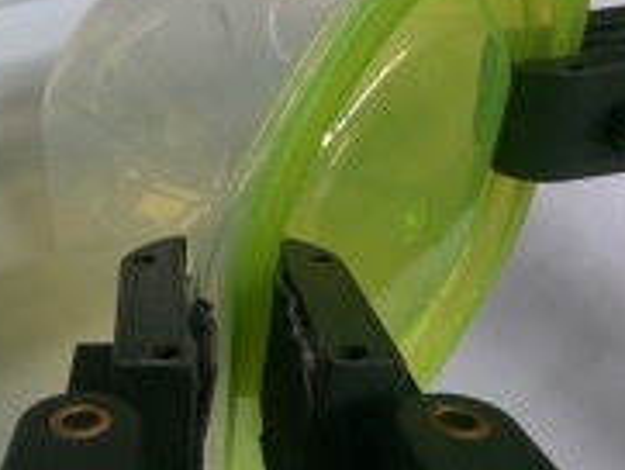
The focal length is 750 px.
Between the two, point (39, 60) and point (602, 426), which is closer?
point (39, 60)

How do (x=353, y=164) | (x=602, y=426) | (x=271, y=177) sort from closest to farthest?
(x=271, y=177) < (x=353, y=164) < (x=602, y=426)

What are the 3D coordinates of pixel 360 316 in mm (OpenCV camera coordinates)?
(5, 9, 87)

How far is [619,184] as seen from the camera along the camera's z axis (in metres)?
0.35

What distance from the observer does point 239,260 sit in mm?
97

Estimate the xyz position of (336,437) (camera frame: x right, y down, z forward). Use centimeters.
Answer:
(0.2, 2.1, 7.8)

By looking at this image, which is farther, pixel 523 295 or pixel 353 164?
pixel 523 295

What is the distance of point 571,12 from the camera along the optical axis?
0.480 feet

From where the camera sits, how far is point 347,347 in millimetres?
80

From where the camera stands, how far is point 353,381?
0.253 feet

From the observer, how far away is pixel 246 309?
9.8 centimetres

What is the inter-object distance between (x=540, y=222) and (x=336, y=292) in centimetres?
22.2

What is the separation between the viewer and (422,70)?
13.4 centimetres

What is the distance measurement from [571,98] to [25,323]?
0.11 meters

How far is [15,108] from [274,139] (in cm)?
10.4

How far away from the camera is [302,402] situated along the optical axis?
0.08 meters

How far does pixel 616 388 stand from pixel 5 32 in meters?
0.23

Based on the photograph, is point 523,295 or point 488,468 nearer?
point 488,468

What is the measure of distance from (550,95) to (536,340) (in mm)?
135

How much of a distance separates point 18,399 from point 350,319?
0.09 metres

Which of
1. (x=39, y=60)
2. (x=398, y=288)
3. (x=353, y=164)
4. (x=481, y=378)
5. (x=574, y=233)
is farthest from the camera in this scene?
(x=574, y=233)

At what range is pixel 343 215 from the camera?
13.9 centimetres

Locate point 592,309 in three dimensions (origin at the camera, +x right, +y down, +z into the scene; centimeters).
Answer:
(9.7, 2.7, 29.2)
